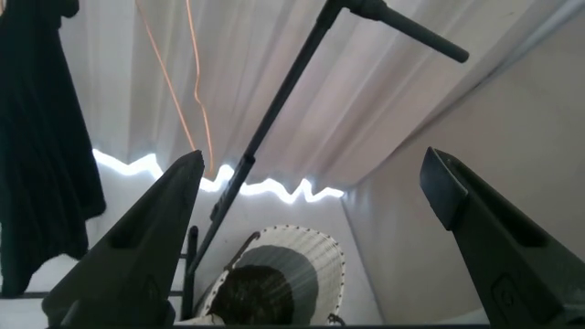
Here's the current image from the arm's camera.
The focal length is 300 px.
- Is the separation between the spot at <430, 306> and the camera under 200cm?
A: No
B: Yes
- B: Yes
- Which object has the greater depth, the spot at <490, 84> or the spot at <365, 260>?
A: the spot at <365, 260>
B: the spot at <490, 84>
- A: the spot at <365, 260>
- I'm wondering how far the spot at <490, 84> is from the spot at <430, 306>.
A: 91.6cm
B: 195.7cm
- A: 91.6cm
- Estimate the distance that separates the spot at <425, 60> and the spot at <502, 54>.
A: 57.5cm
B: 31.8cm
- B: 31.8cm
